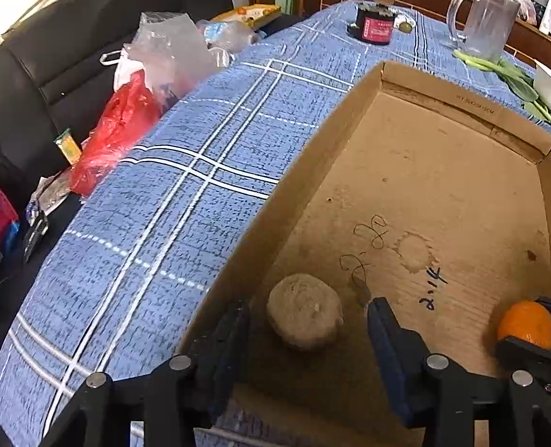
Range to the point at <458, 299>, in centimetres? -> About 14.2cm
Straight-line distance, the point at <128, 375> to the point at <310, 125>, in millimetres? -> About 218mm
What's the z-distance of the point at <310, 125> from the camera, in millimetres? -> About 234mm
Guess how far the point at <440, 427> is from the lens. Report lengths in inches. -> About 1.9in
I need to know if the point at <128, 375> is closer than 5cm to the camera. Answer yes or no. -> No
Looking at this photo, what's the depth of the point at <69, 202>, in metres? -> About 0.599m
